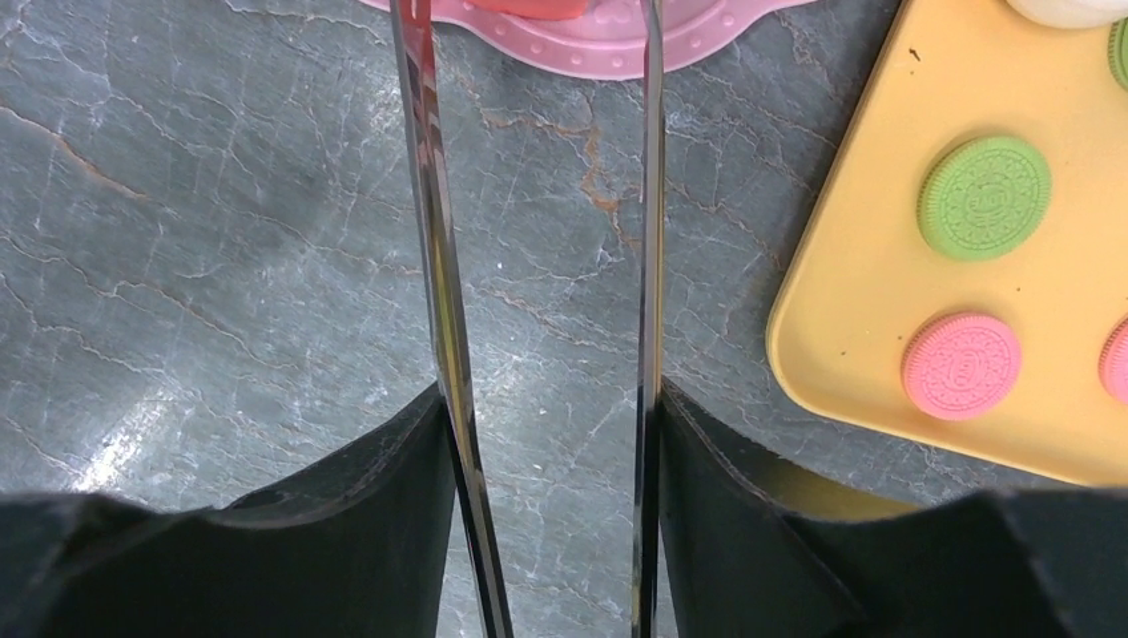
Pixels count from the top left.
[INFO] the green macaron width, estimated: 5 cm
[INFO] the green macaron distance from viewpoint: 20 cm
